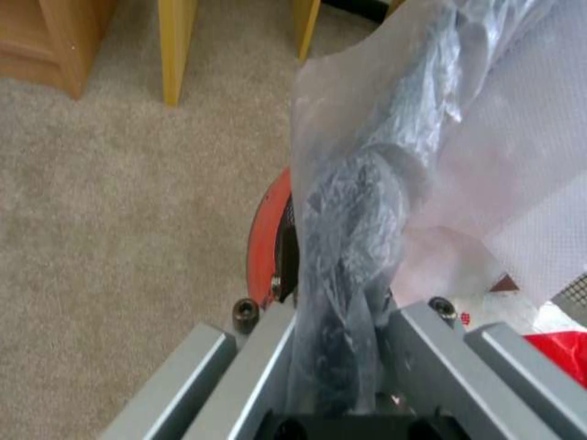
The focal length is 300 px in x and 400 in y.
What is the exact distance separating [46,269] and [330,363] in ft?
1.639

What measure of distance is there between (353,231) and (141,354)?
0.424m

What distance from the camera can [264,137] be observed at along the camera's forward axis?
0.631m

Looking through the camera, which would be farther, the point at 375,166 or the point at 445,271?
the point at 445,271

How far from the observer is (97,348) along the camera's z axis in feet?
1.330

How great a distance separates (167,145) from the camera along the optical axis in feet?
1.864

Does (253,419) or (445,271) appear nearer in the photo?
(253,419)

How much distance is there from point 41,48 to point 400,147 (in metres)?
0.633

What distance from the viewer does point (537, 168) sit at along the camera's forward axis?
129 mm

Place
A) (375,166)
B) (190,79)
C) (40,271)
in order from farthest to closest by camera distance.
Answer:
(190,79), (40,271), (375,166)

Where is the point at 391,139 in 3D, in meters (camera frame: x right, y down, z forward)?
(0.029, -0.017, 0.086)

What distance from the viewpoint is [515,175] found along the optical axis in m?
0.132

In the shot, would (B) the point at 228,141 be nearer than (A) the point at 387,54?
No

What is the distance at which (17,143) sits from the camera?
490 millimetres

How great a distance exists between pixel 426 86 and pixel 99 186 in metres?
0.551

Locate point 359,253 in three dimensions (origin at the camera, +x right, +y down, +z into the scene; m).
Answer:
(0.019, 0.008, 0.086)

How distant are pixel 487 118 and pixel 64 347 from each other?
19.54 inches

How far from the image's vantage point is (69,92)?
549mm

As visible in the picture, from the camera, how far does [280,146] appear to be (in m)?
0.632

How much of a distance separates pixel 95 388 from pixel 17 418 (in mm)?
78

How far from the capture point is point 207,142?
594 millimetres

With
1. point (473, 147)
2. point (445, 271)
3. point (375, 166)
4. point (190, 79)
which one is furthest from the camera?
point (190, 79)

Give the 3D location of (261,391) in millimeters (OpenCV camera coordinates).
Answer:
(-7, 30, 70)
